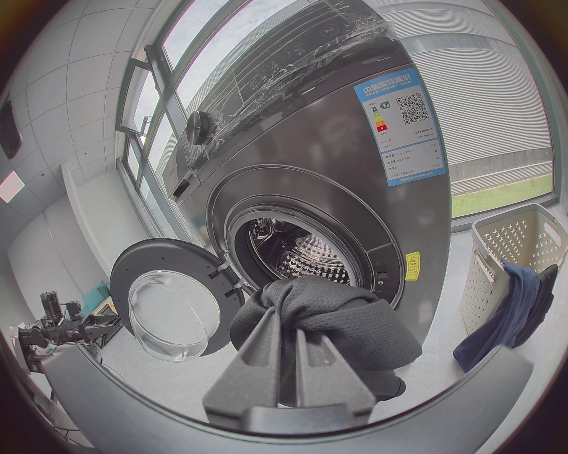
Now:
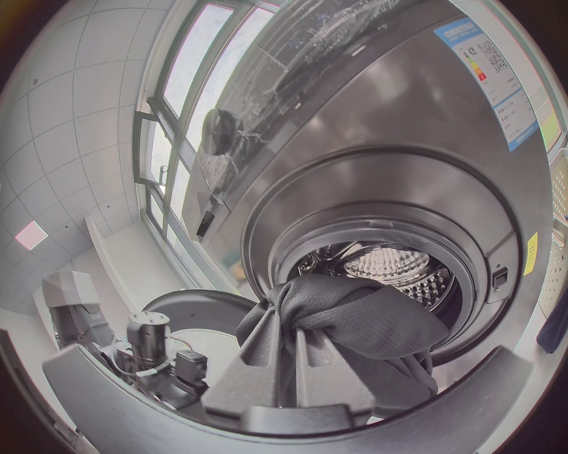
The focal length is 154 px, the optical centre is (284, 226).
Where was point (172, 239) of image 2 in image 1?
[145, 192]
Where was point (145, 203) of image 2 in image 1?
[122, 152]
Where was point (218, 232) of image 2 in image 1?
[191, 196]
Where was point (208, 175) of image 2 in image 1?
[188, 153]
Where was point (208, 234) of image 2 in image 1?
[182, 196]
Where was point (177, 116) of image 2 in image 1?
[172, 69]
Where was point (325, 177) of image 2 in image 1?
[260, 176]
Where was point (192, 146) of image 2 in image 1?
[180, 101]
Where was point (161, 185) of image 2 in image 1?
[142, 136]
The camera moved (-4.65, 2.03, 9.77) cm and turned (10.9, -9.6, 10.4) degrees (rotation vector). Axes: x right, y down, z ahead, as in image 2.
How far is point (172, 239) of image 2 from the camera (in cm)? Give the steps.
Same point in image 1: (145, 192)
Lens distortion: too large to triangulate
Depth: about 304.9 cm
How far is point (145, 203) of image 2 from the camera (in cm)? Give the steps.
Same point in image 1: (122, 152)
Lens distortion: too large to triangulate
Depth: about 293.0 cm
